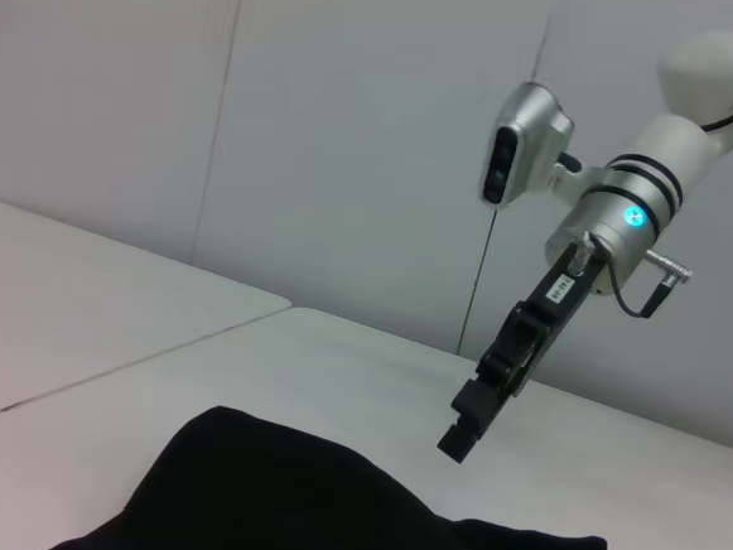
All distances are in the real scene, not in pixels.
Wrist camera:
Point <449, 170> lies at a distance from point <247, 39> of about 291 millimetres.
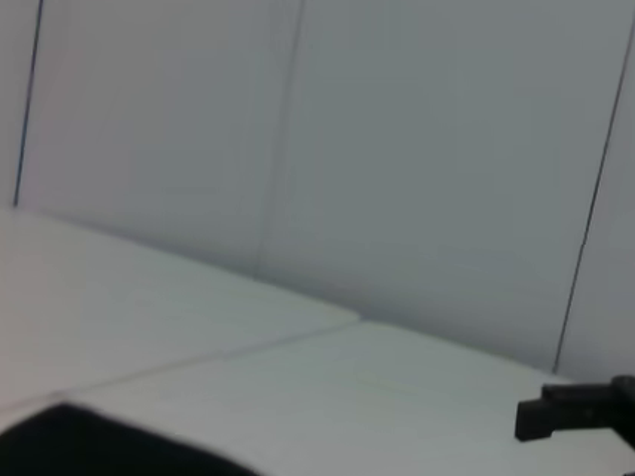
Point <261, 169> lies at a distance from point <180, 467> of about 585 millimetres.
